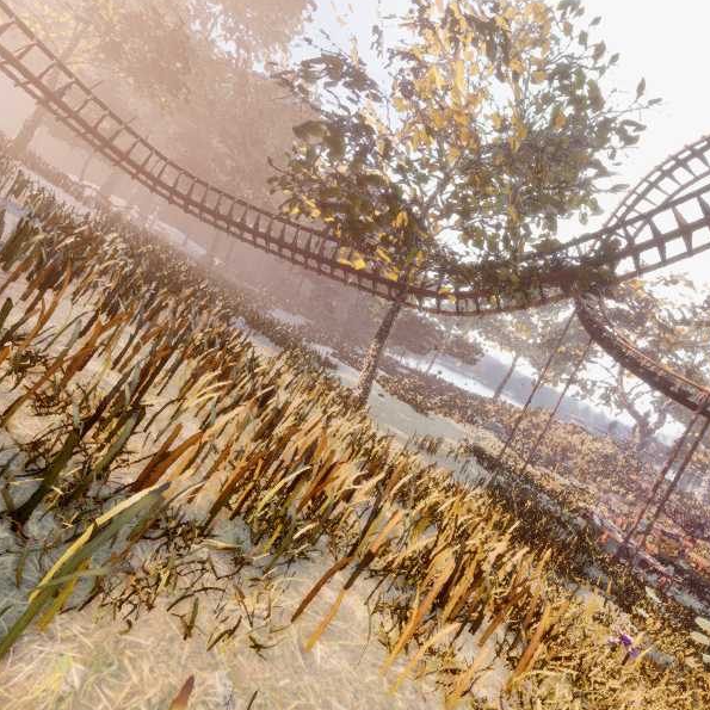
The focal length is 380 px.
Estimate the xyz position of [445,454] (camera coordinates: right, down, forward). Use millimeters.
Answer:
(5544, 6008, 23283)

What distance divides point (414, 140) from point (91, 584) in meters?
13.7

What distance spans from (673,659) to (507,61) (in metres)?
19.0

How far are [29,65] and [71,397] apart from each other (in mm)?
70997

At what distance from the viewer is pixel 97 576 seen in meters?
2.65

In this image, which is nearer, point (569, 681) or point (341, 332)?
point (569, 681)

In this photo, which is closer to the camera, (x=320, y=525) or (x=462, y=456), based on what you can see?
(x=320, y=525)

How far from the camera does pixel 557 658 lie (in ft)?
22.0

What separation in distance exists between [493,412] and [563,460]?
10713mm

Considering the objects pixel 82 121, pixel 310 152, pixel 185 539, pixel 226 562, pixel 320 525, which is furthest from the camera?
pixel 82 121

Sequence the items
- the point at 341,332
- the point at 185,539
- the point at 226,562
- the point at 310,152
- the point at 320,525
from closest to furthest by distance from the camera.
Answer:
1. the point at 185,539
2. the point at 226,562
3. the point at 320,525
4. the point at 310,152
5. the point at 341,332

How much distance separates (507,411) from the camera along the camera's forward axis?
61.5m

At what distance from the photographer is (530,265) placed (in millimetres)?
14560

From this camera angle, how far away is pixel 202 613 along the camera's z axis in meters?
3.16

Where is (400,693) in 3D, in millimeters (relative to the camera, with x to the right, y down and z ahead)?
(448, 3305, 3791)

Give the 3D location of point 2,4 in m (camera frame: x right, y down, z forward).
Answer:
(-13.80, -13.78, 14.88)

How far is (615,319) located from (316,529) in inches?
2019

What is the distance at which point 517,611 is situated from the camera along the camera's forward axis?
6752 mm

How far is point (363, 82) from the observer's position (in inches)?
579

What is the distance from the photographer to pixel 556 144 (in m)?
15.6

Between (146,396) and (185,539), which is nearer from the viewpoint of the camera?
(185,539)

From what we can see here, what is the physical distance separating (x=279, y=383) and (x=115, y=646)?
7.98 meters

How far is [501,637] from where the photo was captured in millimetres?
6366
